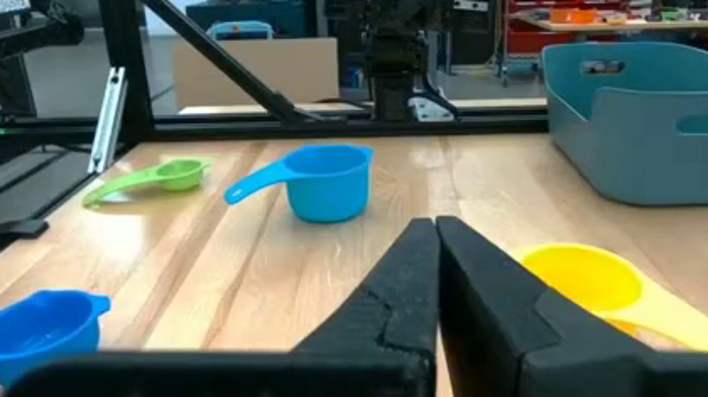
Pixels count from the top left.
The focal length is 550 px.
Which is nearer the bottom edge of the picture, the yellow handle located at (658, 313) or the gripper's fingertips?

The yellow handle located at (658, 313) is nearer the bottom of the picture than the gripper's fingertips.

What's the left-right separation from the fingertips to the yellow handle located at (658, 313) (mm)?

Roughly 147 mm right.

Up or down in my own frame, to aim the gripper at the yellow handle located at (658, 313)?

Move down.

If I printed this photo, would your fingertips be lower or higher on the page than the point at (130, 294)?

The fingertips are higher in the photo.

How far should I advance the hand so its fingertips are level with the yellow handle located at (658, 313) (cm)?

About 15.7 cm.

